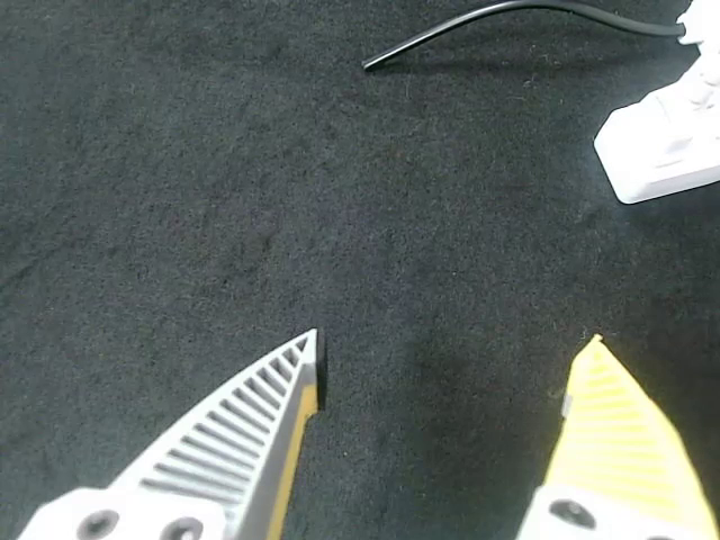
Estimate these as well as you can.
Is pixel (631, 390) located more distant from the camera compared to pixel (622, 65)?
no
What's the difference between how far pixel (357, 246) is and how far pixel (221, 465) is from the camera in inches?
4.0
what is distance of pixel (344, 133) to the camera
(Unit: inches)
7.9
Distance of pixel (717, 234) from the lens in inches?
7.0
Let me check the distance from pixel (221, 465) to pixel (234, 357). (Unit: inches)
3.7
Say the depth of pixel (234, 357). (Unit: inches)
7.0
